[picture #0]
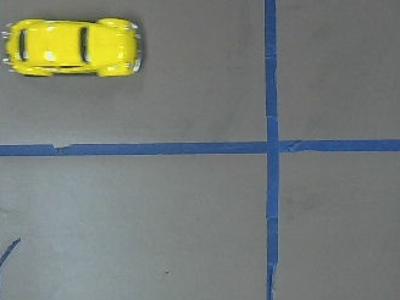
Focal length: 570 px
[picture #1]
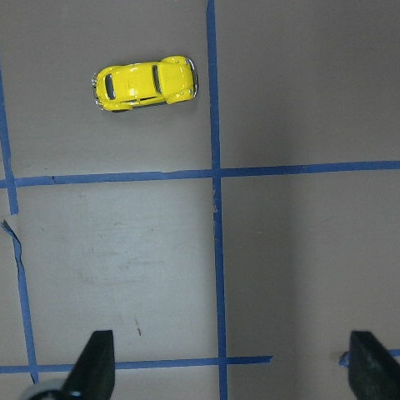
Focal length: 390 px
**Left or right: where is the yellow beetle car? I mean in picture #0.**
left

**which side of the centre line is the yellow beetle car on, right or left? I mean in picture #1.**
left

